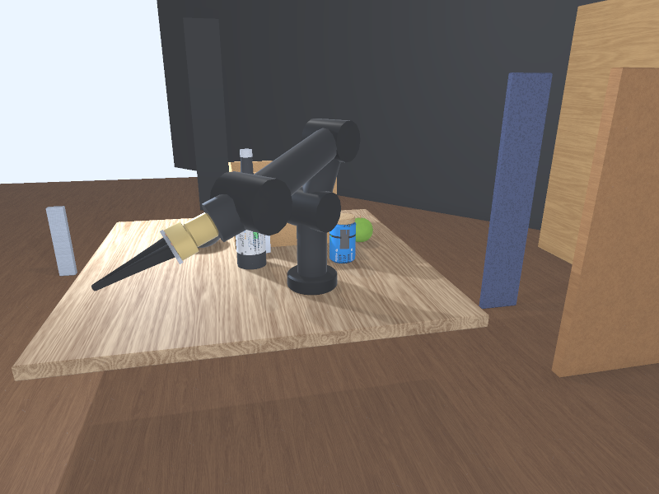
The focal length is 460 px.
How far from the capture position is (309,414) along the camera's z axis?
5.317 ft

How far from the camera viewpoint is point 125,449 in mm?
1463

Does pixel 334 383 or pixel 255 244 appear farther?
pixel 334 383

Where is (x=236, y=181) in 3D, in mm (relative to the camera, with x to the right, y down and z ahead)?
(-145, -103, 724)

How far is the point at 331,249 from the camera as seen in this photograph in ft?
4.046

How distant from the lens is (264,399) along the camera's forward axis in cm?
169.5

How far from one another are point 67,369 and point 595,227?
1.640 metres

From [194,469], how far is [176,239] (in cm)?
98.8

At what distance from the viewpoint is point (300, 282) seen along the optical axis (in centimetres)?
104.3

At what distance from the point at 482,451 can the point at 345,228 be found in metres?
0.866

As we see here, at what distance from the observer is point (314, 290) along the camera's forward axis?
1.044 metres

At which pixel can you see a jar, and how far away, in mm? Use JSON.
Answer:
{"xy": [343, 240], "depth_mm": 1207}

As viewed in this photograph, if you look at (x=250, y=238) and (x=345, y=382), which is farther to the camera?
(x=345, y=382)

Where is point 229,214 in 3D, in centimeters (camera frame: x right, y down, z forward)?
(-15.3, -5.0, 70.7)

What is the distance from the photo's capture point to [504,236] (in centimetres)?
226.9

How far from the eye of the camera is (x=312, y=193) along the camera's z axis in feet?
3.302

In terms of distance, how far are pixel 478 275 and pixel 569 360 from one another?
1034 mm
